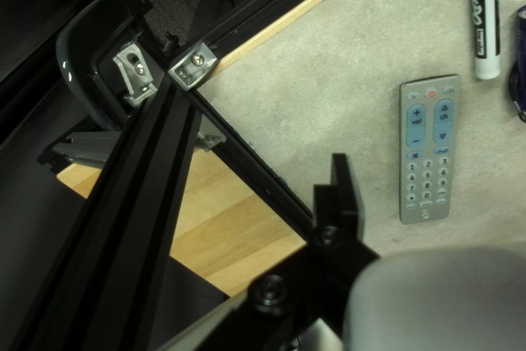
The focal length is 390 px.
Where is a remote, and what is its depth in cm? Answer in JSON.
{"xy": [429, 95], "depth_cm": 30.8}
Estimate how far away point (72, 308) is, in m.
0.13
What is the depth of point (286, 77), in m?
0.31
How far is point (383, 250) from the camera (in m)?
0.45
